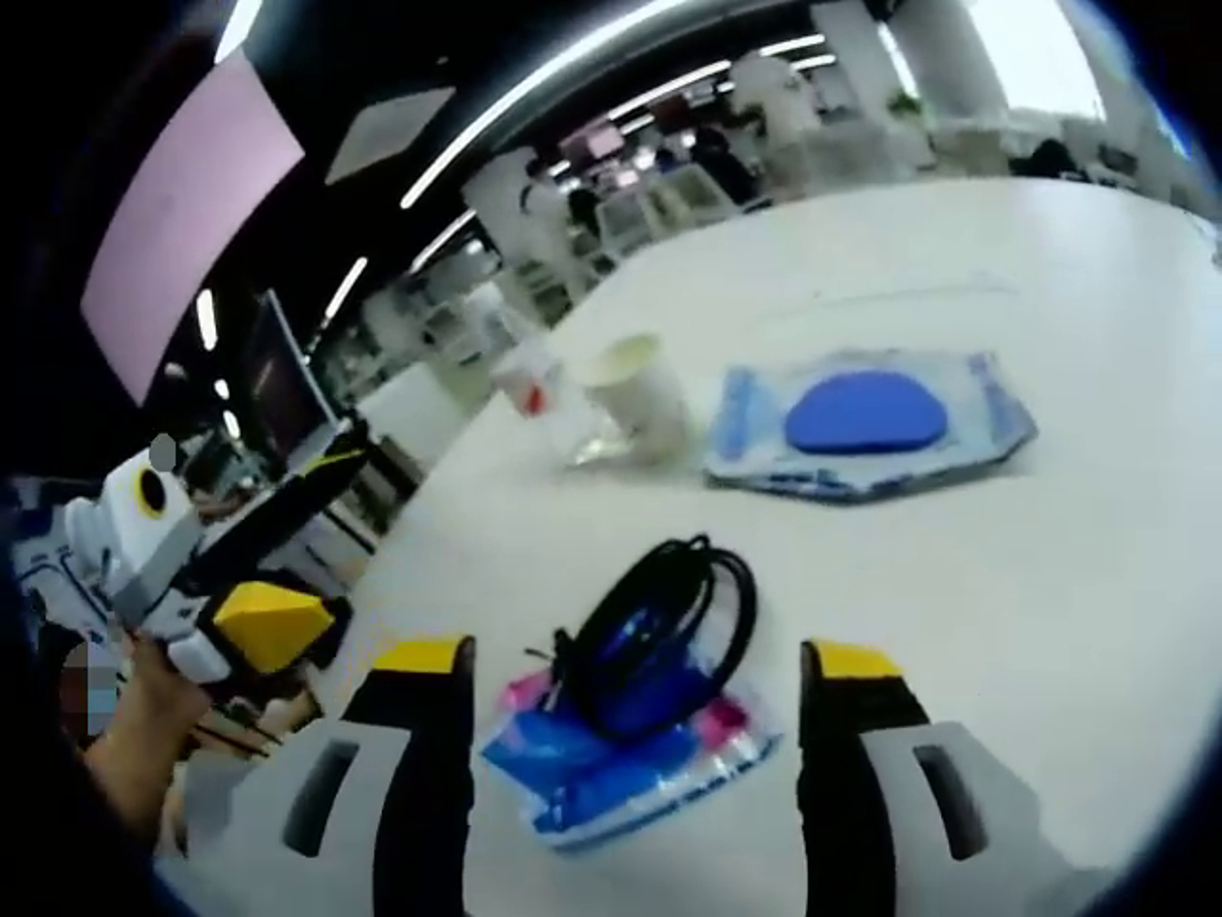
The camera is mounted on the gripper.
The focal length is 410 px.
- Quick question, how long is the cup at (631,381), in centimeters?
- ~9.7 cm
